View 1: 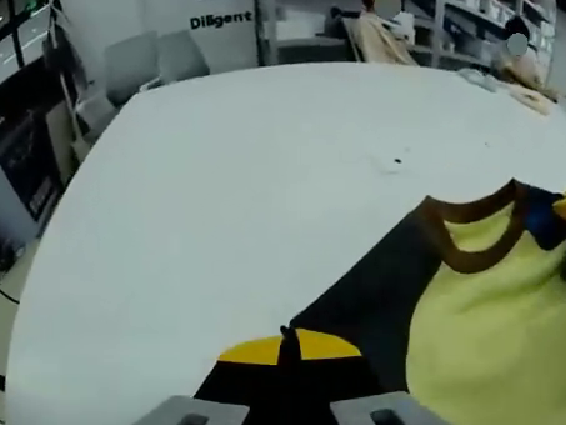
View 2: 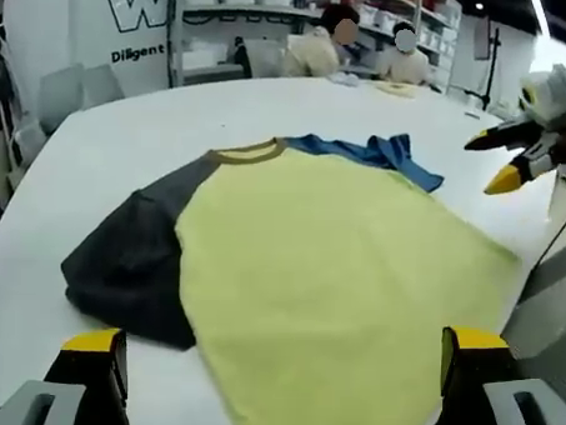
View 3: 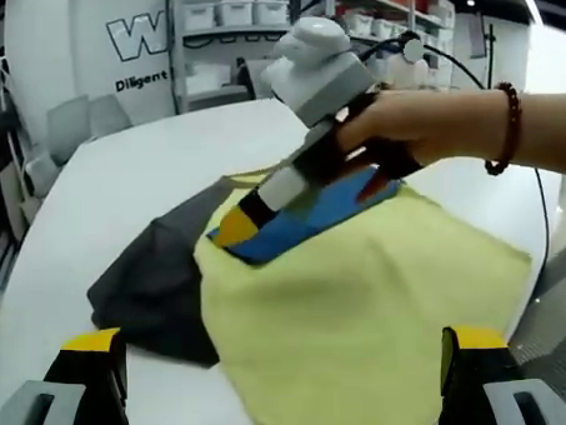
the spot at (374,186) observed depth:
0.237m
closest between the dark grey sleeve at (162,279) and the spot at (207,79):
The dark grey sleeve at (162,279)
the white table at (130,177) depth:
0.489m
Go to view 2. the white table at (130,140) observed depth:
0.479m
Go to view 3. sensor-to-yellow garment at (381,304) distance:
0.222m
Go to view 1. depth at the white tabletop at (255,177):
0.300m
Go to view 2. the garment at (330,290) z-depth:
0.220m
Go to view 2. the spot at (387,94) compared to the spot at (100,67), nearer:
The spot at (387,94)
